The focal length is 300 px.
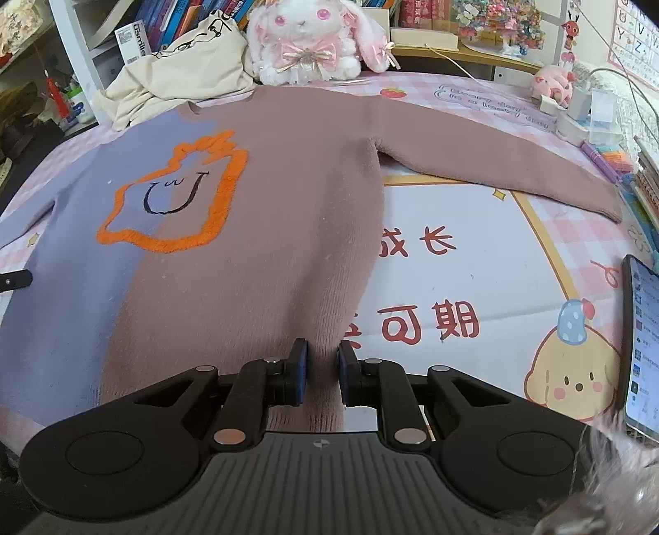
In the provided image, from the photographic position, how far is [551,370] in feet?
0.474

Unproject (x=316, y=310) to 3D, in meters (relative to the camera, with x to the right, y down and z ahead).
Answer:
(-0.001, 0.019, 0.159)

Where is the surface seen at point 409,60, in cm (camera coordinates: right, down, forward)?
(16.1, -37.7, 43.0)

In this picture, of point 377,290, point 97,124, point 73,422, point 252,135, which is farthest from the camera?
point 97,124

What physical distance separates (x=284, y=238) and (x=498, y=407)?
178mm

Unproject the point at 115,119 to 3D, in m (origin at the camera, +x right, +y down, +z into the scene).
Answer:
(-0.365, -0.278, 0.414)

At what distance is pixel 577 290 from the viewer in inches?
6.77

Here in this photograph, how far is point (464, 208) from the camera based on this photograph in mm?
227

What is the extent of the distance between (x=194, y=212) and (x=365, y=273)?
0.508 ft

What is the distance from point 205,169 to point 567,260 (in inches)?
13.31

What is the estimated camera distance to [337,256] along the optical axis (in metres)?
0.192

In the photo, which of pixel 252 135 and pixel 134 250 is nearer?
pixel 134 250

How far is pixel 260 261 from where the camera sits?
0.205m

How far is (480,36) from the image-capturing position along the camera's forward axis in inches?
15.37

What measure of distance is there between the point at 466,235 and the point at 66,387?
1.050ft

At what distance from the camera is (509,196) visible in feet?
0.762

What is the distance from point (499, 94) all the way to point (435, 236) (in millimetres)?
373

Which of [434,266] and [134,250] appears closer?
[434,266]

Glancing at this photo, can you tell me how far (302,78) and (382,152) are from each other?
0.241 m

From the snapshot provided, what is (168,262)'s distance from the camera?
212mm

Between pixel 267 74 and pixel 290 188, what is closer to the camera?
pixel 290 188

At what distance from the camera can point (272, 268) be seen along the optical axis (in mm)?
200

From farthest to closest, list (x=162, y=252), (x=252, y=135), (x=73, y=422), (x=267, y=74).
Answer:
1. (x=267, y=74)
2. (x=252, y=135)
3. (x=162, y=252)
4. (x=73, y=422)
